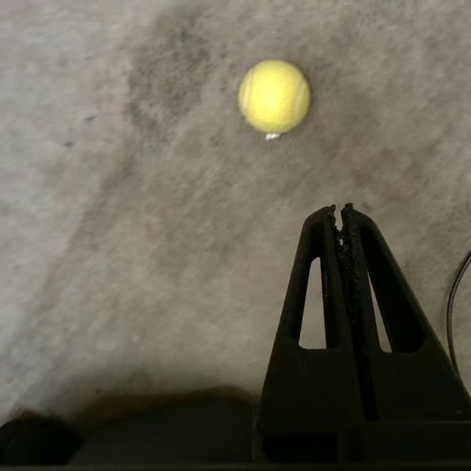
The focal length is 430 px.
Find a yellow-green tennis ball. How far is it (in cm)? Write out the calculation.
Position in the image: (274, 92)
Edge pixels: (255, 66), (293, 127)
Span in the image = √((293 - 255)² + (127 - 66)²) = 72 px
True span ≈ 6.2 cm
Distance from the camera = focal length · true span / span in the image = 430 · 6.2 / 72 = 37.0 cm
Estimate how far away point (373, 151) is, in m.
0.447
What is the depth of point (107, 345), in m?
0.511
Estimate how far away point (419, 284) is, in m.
0.503
